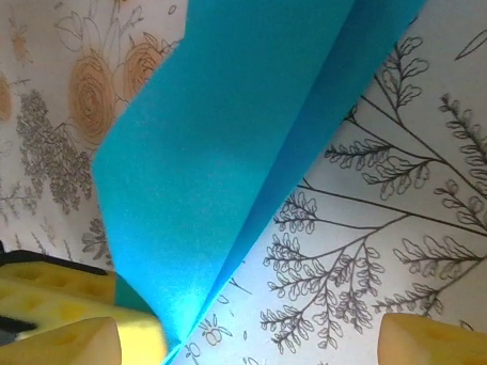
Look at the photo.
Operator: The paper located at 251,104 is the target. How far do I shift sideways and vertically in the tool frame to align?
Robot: Move the gripper 0.1 centimetres right and 4.4 centimetres up.
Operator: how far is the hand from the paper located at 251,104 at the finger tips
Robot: Distance is 5.5 centimetres.
